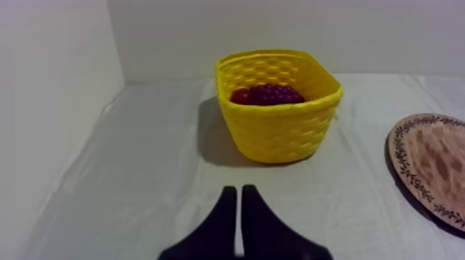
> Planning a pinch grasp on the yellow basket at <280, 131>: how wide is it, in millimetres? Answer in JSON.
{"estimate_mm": 170}
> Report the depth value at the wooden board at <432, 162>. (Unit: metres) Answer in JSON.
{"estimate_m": 0.37}
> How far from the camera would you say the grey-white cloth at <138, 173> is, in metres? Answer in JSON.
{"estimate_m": 0.44}
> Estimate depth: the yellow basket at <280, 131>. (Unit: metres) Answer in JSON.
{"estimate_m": 0.38}
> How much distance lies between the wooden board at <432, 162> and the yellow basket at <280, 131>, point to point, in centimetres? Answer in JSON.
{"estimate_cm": 29}
